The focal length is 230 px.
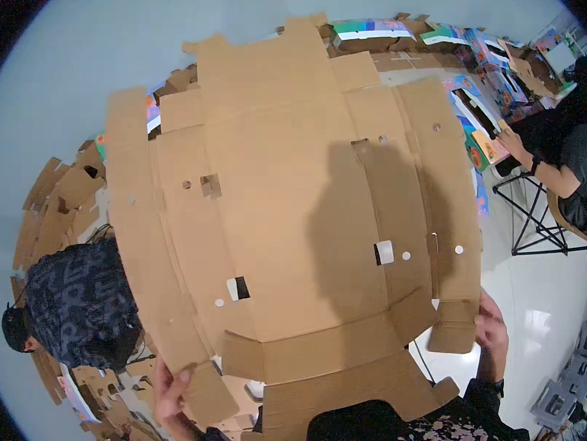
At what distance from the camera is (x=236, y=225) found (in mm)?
361

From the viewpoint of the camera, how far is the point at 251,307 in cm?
36.0

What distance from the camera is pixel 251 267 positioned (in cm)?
36.5

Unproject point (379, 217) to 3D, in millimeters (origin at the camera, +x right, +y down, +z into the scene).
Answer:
(142, -5, 357)

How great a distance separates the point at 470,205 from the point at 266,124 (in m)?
0.362

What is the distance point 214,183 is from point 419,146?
339 mm

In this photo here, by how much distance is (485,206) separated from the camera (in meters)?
0.768

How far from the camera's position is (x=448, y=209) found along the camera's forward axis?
30.1 cm

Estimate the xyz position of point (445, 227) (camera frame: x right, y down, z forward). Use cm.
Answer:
(24.7, 0.7, 30.8)

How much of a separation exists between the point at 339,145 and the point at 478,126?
0.685m

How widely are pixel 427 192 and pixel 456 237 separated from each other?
0.090 m

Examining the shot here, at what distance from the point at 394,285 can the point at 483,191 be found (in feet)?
2.812

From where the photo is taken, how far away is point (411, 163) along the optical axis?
0.324 metres

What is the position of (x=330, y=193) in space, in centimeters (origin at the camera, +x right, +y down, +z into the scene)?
(6.0, -4.4, 36.6)

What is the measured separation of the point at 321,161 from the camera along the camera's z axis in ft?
1.181

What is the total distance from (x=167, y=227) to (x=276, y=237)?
180mm

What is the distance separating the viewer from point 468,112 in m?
0.595

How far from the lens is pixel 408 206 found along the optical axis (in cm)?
33.8
